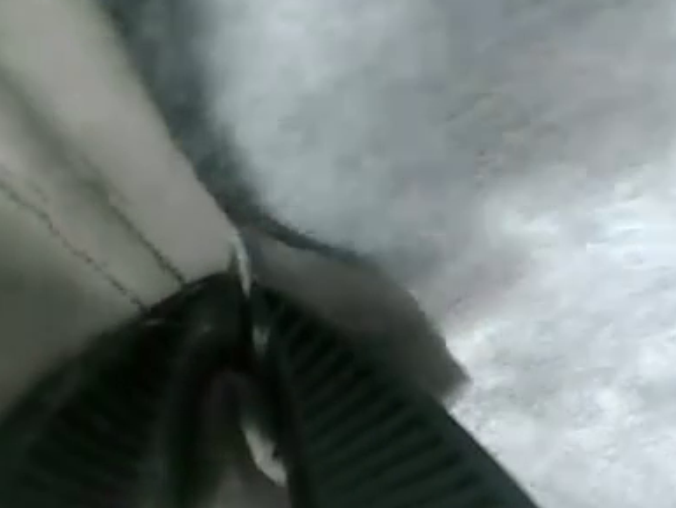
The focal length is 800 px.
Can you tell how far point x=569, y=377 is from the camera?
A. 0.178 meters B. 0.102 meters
A

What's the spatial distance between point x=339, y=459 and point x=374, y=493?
0.007 meters

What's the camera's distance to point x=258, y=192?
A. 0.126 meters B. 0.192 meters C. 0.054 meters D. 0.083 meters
A

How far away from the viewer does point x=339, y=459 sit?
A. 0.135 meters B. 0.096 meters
B

